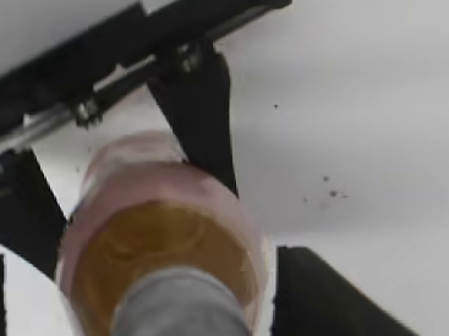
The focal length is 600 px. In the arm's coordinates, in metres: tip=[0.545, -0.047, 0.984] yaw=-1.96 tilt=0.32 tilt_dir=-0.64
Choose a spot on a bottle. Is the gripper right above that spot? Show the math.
Bottle: pixel (164, 236)
Spot straight below the gripper: (144, 296)
Gap right in the picture ≈ 0.007 m
Gap up in the picture ≈ 0.007 m
Picture right, in the arm's axes = (cos(yaw), sin(yaw)) = (cos(-1.96), sin(-1.96)) = (-0.379, -0.925)
Picture up, in the arm's axes = (-sin(yaw), cos(yaw)) = (0.925, -0.379)
Move = gap right * picture right + gap up * picture up = 0.007 * (-0.379, -0.925) + 0.007 * (0.925, -0.379) = (0.004, -0.009) m
Target = tip + move = (0.545, -0.047) + (0.004, -0.009) = (0.549, -0.056) m
Length of the move = sqrt(0.004^2 + (-0.009)^2) = 0.010 m
Lined up (within 0.02 m)? 0.010 < 0.02, so yes
